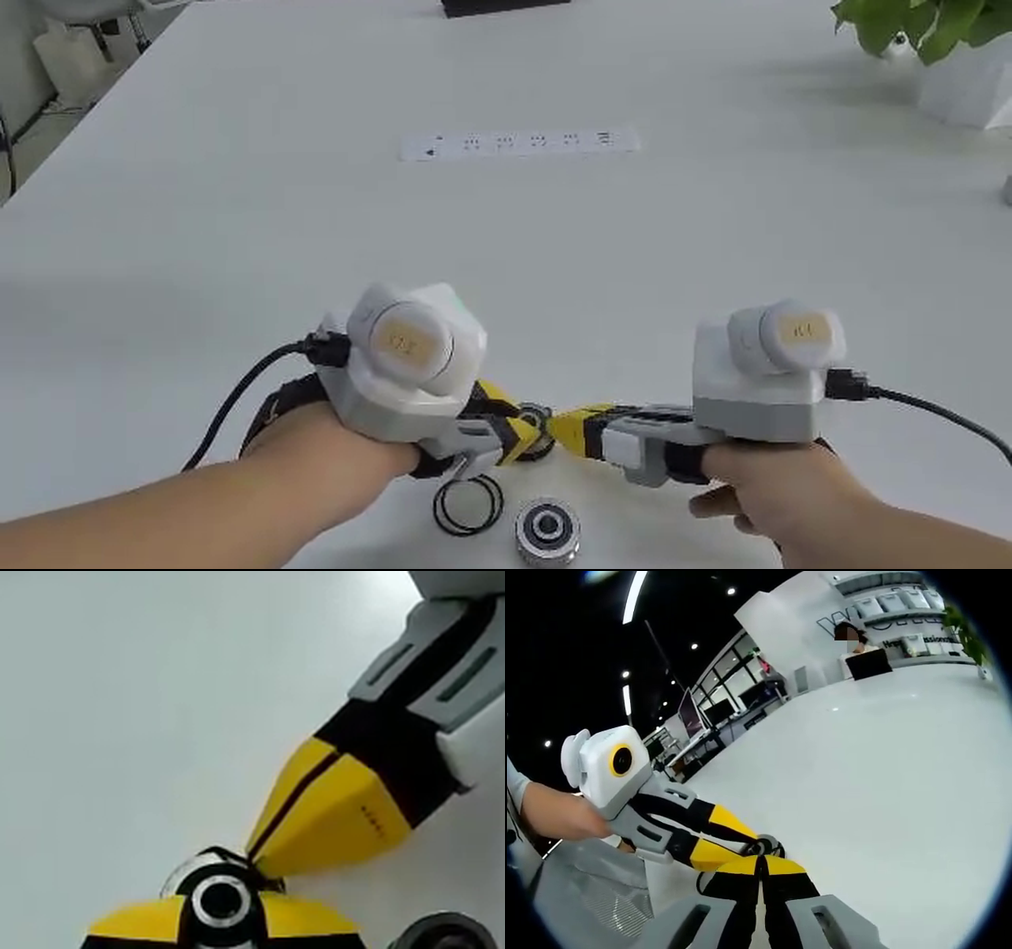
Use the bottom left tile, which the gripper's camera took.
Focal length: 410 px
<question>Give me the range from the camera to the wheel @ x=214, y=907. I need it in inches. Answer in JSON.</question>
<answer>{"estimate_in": 5}</answer>
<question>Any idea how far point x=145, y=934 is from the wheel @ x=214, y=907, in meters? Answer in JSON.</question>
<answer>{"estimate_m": 0.04}</answer>
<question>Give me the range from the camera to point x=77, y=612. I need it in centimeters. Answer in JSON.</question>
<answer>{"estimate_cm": 31}</answer>
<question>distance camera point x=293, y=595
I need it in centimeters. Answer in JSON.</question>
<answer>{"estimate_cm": 32}</answer>
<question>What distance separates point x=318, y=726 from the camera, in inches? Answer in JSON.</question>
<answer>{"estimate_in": 8}</answer>
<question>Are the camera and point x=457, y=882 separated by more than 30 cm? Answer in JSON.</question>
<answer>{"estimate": false}</answer>
